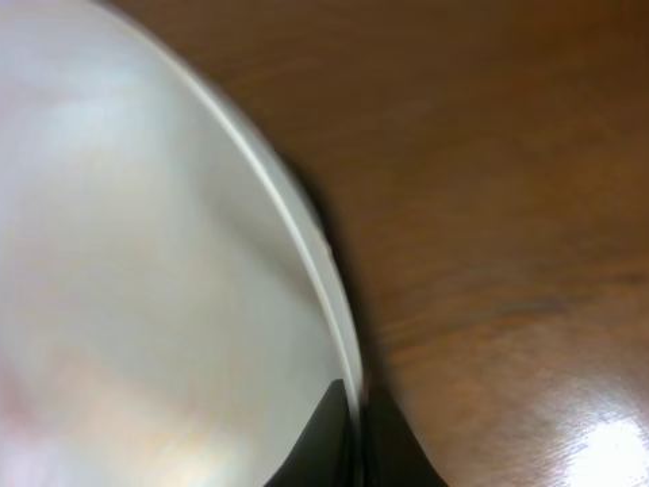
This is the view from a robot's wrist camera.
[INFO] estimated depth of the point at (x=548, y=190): 0.253 metres
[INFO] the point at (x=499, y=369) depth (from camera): 0.237 metres
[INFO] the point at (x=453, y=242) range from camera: 0.247 metres
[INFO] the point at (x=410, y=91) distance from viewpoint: 0.259 metres
